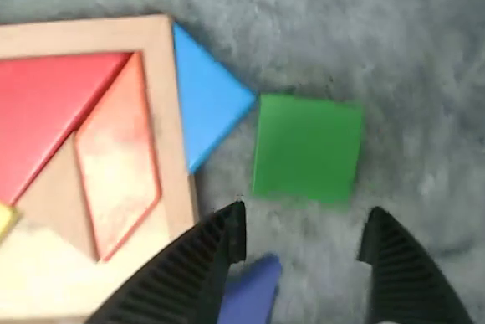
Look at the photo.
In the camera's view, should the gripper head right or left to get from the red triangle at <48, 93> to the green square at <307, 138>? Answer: Right
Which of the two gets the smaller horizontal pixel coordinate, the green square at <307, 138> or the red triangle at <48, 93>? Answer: The red triangle
